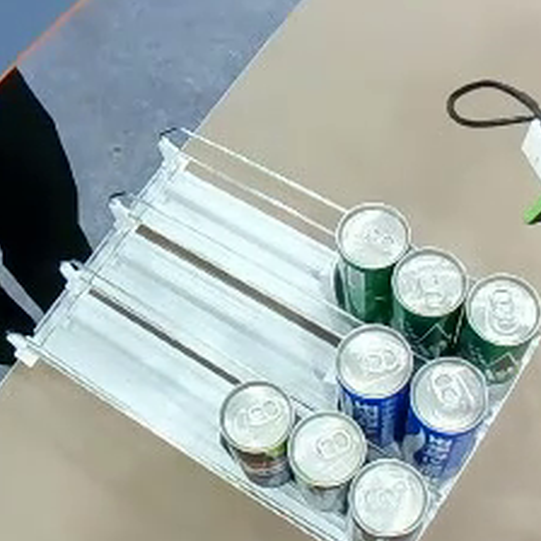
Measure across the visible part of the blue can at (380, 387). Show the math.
True size ≈ 4.4 cm
Edge pixels: (339, 387), (406, 387)
Apparent size = 406 − 339 = 67 px
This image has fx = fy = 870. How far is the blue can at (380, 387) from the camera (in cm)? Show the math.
Distance from the camera = focal length × true size ÷ apparent size = 870 × 4.4 ÷ 67 = 57.1 cm
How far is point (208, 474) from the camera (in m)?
0.703
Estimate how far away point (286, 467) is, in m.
0.623
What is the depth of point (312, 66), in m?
0.814
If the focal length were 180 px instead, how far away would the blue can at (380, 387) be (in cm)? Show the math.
Distance from the camera = focal length × true size ÷ apparent size = 180 × 4.4 ÷ 67 = 11.8 cm
